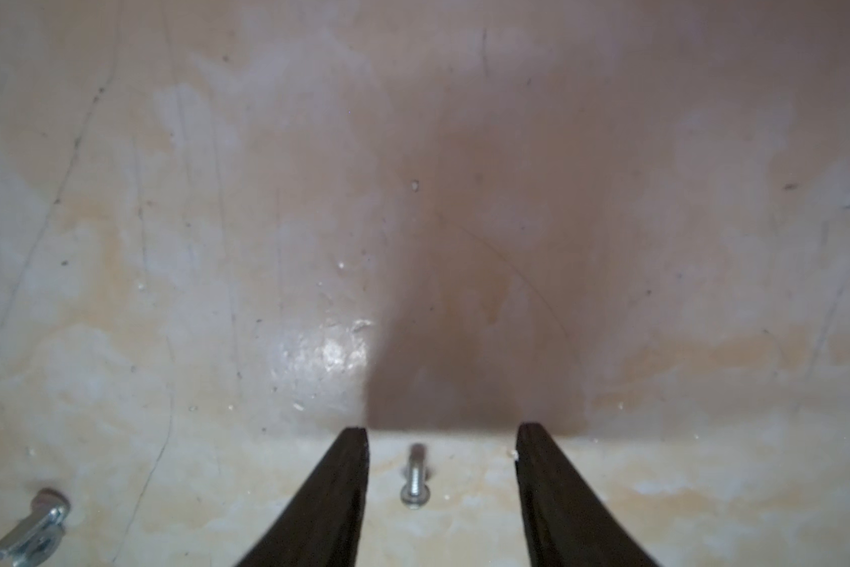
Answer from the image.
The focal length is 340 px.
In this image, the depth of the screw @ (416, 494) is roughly 113 mm.
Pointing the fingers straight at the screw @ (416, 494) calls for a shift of 7 mm left and 28 mm down.
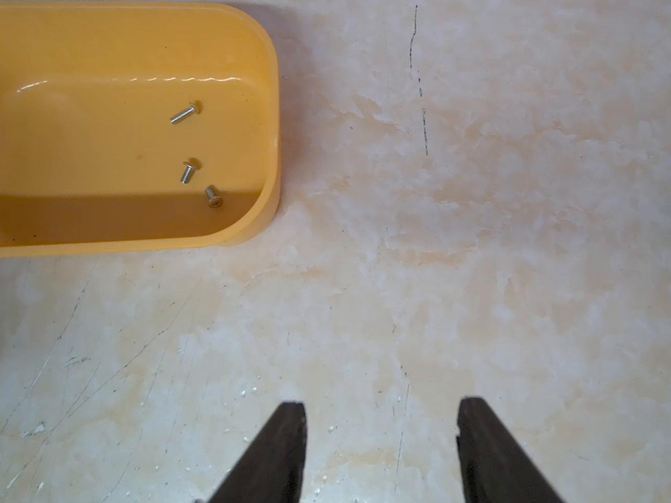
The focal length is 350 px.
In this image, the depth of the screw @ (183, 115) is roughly 292 mm.
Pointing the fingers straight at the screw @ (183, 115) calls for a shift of 165 mm left and 39 mm up.
